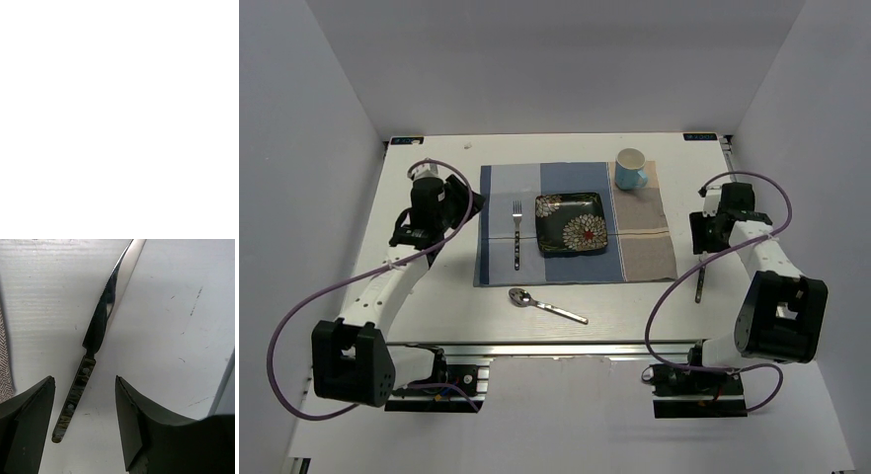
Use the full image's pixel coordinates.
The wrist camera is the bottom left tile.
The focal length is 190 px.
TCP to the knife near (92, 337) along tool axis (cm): 4.3
